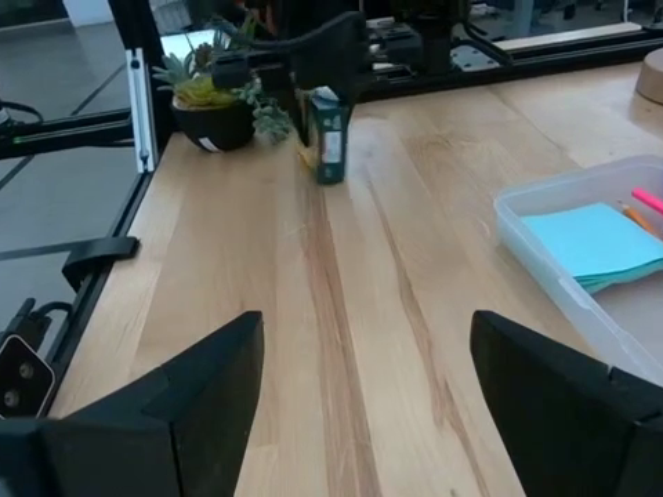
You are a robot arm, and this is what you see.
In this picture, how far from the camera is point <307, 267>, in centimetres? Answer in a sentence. Point <307, 267> sits 33.7 centimetres from the camera.
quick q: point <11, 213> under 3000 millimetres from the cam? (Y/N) Y
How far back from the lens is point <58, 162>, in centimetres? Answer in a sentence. Point <58, 162> lies at roughly 268.8 centimetres from the camera.
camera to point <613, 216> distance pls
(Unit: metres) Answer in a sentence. Point <613, 216> appears at a camera distance of 0.314 metres.
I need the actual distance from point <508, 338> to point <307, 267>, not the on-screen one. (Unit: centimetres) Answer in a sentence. The distance from point <508, 338> to point <307, 267> is 25.5 centimetres.
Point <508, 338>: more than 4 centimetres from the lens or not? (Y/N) Y
